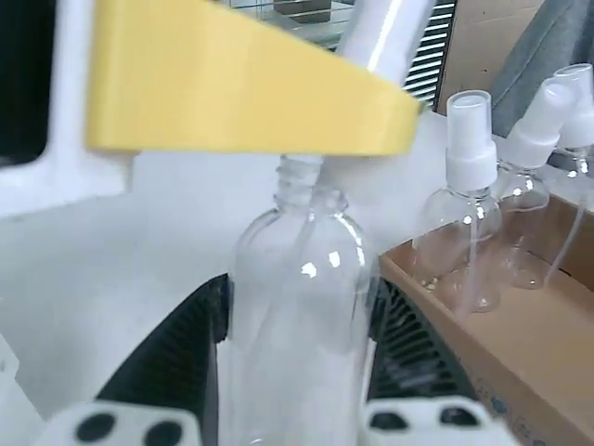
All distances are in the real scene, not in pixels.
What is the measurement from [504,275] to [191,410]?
0.916 ft

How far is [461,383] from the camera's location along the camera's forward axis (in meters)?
0.087

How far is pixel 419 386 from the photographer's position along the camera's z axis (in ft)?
0.283

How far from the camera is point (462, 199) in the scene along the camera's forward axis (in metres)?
0.217

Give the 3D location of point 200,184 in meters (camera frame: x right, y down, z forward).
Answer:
(-0.103, -0.038, 0.411)

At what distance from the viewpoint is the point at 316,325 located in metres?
0.121

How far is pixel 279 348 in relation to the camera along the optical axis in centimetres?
12.5

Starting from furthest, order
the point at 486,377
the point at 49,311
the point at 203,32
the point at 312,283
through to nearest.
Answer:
the point at 49,311
the point at 486,377
the point at 312,283
the point at 203,32

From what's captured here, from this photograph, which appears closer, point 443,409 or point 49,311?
point 443,409

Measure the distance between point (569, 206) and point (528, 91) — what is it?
0.264 m

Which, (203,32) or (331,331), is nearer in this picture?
(203,32)

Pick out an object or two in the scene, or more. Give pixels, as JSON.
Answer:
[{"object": "clear bottle", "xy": [297, 307]}]

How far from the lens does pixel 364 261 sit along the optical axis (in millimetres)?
117

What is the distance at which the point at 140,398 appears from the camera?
0.266 ft

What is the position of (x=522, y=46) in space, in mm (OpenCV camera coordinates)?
(252, -204, 486)

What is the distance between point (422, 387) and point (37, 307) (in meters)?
0.294

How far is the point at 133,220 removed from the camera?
1.195 feet

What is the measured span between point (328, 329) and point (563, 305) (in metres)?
0.242
